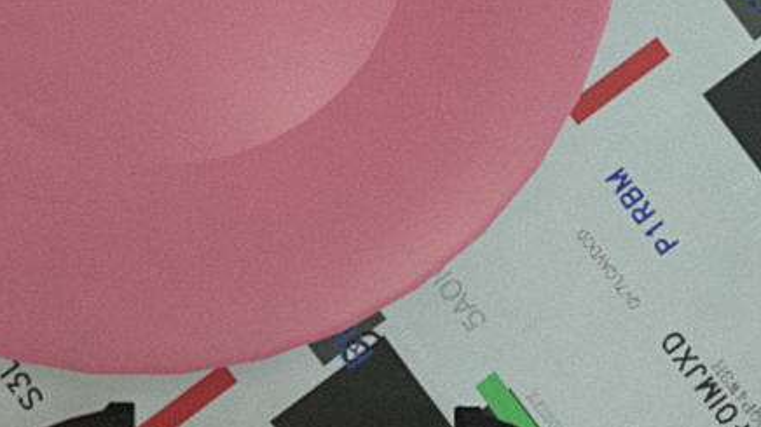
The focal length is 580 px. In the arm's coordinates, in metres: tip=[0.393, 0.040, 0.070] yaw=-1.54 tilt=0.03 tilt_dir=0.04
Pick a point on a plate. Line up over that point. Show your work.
Plate: pixel (178, 70)
Spot straight below the gripper: (299, 390)
Error right in the picture ≈ -0.035 m
Error up in the picture ≈ 0.092 m
Picture right, in the arm's axes = (cos(yaw), sin(yaw)) = (cos(-1.54), sin(-1.54)) = (0.031, -1.000)
Picture up, in the arm's axes = (-sin(yaw), cos(yaw)) = (1.000, 0.031)
Move = error right · picture right + error up · picture up = -0.035 · (0.031, -1.000) + 0.092 · (1.000, 0.031) = (0.091, 0.038) m
Goal = tip + move = (0.393, 0.040) + (0.091, 0.038) = (0.484, 0.078) m
Distance to move = √(0.091² + 0.038²) = 0.099 m
Lined up before moving (within 0.02 m)? 0.099 ≥ 0.02, so no
